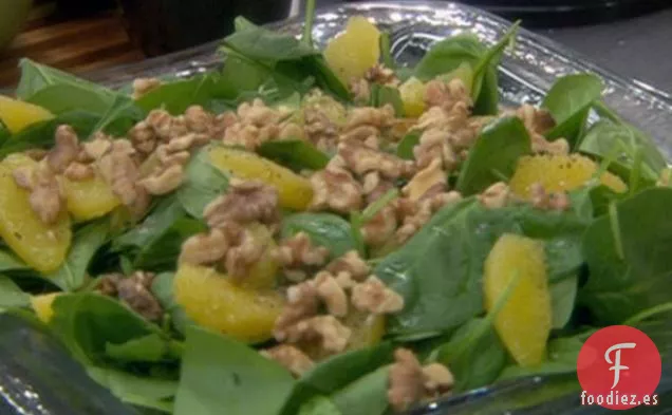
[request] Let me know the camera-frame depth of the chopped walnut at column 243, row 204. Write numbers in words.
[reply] fifty-two centimetres
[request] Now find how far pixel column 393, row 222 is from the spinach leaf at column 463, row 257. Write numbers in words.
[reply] three centimetres
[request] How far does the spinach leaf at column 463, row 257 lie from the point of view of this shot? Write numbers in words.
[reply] fifty-one centimetres
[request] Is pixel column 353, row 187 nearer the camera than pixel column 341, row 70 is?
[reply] yes
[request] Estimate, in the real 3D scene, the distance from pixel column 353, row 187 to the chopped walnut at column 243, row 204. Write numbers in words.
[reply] four centimetres
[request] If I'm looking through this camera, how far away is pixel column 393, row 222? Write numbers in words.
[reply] fifty-three centimetres
